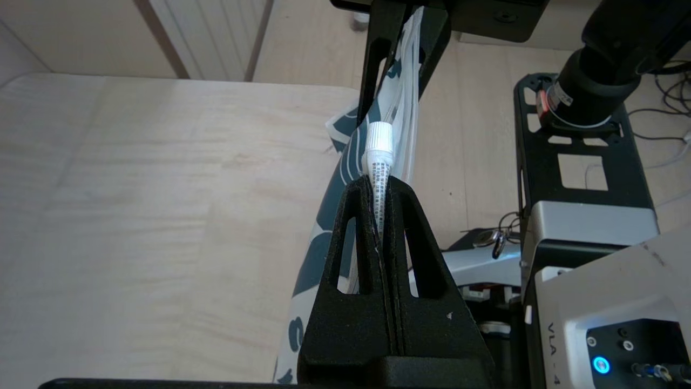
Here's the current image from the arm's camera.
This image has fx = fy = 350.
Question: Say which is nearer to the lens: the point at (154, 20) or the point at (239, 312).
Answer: The point at (239, 312).

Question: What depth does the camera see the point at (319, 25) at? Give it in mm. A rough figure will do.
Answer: 1451 millimetres.

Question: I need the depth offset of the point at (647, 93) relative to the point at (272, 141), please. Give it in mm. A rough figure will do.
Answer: 1032 millimetres.

